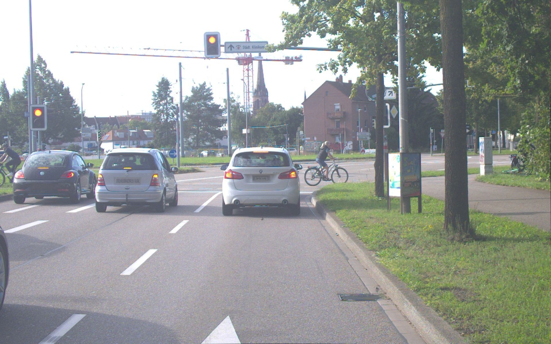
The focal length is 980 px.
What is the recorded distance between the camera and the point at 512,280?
10.5 meters

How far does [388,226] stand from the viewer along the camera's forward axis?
16728 millimetres

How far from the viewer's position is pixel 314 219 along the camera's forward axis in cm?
2156

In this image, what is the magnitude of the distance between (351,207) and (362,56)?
141 inches

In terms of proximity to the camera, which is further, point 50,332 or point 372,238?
point 372,238

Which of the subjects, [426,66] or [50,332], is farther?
[426,66]

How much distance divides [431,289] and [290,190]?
12062 mm

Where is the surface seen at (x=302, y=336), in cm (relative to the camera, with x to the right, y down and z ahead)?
(24, 140, 825)

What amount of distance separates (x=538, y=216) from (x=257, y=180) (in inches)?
254

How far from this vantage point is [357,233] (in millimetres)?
16537

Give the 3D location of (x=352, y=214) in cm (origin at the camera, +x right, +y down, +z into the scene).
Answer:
(162, 93, 2019)

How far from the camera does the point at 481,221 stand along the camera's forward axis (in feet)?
55.4

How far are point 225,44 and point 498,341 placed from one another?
32.9 meters

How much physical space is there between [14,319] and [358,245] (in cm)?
727

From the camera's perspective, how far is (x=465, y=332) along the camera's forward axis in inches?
301

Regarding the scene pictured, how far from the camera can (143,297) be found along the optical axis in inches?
408

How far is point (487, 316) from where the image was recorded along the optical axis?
8189 mm

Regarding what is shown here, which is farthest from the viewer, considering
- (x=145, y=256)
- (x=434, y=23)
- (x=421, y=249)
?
(x=434, y=23)

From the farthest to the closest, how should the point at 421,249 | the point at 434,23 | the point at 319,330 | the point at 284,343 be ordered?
the point at 434,23
the point at 421,249
the point at 319,330
the point at 284,343

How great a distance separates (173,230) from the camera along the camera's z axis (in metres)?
18.6

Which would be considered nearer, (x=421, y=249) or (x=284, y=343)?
(x=284, y=343)

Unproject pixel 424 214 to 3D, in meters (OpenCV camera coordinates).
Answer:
(3.01, 0.92, 19.68)

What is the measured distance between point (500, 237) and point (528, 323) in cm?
688
